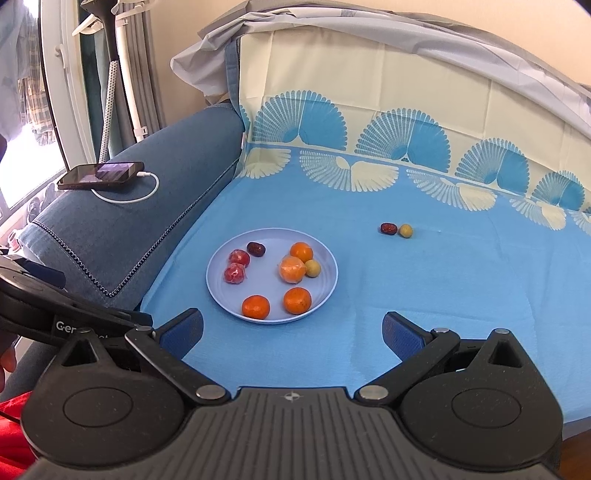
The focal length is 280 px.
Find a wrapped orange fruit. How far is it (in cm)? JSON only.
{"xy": [292, 269], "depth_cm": 40.8}
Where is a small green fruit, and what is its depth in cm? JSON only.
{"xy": [313, 267], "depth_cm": 42.3}
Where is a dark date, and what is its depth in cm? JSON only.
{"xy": [256, 248], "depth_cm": 46.0}
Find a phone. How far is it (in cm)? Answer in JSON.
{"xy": [100, 175], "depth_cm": 36.4}
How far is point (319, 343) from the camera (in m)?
0.34
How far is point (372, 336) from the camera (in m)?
0.35
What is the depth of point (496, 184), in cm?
65.4
